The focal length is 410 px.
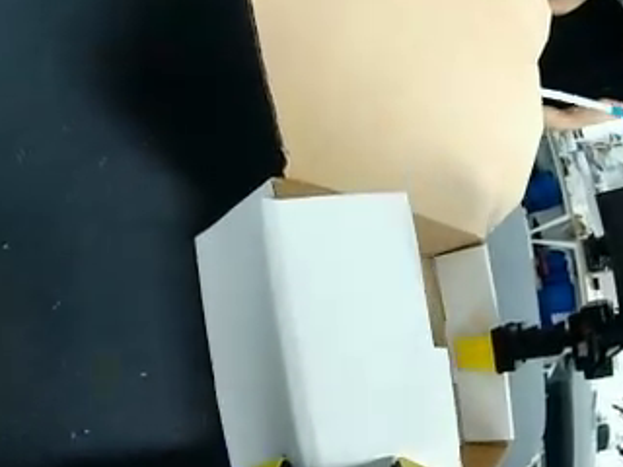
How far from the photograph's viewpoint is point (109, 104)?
119 mm

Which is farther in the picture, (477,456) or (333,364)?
(477,456)

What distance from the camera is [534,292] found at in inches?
23.48

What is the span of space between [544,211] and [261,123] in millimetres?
4575

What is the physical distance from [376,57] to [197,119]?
0.222 feet

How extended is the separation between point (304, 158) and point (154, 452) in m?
0.098

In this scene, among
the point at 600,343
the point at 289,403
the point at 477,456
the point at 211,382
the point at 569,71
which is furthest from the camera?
the point at 569,71

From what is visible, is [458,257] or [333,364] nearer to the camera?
[333,364]

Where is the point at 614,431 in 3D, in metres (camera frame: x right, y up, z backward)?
(2.876, -1.745, -2.776)

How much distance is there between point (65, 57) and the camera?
0.108 meters

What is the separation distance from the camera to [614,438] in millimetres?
2796

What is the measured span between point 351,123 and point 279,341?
7.2cm

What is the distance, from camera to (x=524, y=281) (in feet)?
1.773

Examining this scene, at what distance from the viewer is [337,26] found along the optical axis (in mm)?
106

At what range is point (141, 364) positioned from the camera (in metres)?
0.107

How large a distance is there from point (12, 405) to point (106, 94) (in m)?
0.096

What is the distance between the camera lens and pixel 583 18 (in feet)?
3.177

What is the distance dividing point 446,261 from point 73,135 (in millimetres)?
232

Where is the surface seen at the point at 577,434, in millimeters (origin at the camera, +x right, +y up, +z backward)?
(854, -613, -997)

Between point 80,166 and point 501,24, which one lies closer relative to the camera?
point 80,166

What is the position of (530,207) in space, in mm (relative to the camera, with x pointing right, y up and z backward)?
(2346, 368, -4023)

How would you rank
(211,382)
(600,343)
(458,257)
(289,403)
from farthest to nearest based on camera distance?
(458,257)
(600,343)
(211,382)
(289,403)

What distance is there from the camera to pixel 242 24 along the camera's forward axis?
0.181 metres
